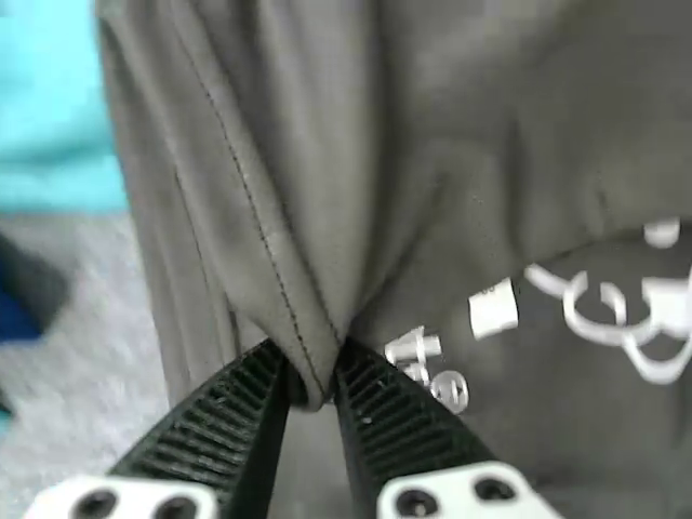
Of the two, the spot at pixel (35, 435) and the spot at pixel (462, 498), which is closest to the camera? the spot at pixel (462, 498)
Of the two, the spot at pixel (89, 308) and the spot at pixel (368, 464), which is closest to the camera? the spot at pixel (368, 464)
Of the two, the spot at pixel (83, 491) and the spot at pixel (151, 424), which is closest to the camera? the spot at pixel (83, 491)
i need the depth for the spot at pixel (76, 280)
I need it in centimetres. 16.1 centimeters
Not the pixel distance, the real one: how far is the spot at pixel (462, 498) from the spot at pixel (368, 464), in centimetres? 1.7 centimeters
